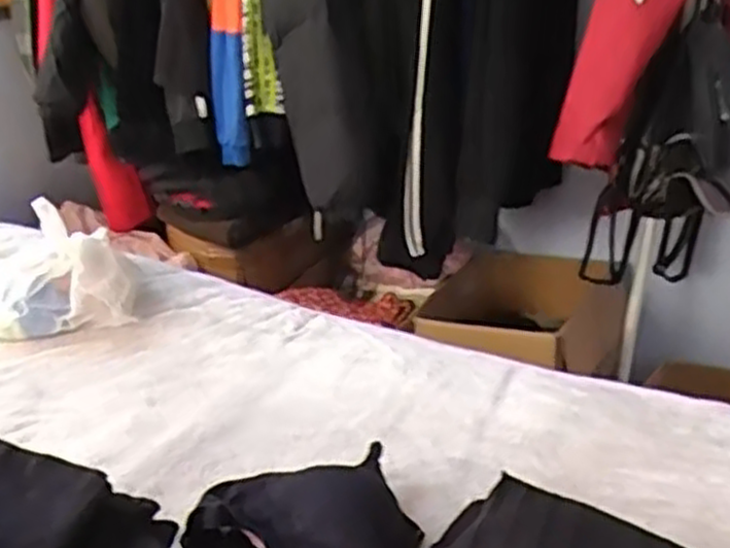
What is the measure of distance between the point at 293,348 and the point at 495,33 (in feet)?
2.008

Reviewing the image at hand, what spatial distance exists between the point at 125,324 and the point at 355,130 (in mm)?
527

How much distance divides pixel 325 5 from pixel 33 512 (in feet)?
2.949

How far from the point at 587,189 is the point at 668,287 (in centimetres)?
25.0

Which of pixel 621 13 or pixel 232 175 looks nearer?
pixel 621 13

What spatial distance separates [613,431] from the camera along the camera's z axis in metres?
0.899

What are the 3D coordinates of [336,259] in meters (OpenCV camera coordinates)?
(-0.062, -0.031, 1.736)

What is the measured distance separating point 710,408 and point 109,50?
3.452 feet

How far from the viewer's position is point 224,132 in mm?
1434

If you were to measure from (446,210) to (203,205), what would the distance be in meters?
0.484

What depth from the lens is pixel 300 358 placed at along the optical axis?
1.062 meters

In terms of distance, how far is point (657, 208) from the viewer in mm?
1360

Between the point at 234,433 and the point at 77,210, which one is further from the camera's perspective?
the point at 77,210

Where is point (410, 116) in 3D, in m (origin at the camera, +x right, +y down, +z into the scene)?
(0.073, -0.257, 1.373)

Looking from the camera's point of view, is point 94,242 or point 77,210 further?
point 77,210

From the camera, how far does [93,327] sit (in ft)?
3.571

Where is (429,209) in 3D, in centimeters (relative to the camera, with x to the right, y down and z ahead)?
(10.9, -10.8, 140.6)

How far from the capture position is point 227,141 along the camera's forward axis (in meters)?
1.448

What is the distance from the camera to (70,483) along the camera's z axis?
0.668 m

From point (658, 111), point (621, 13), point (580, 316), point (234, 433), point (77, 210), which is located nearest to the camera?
point (234, 433)

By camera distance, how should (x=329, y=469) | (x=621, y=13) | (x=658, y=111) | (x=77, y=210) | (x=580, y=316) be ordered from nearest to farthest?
(x=329, y=469)
(x=621, y=13)
(x=658, y=111)
(x=580, y=316)
(x=77, y=210)

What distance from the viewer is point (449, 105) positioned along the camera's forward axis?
136.3cm

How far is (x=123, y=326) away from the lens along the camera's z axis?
109.7 centimetres
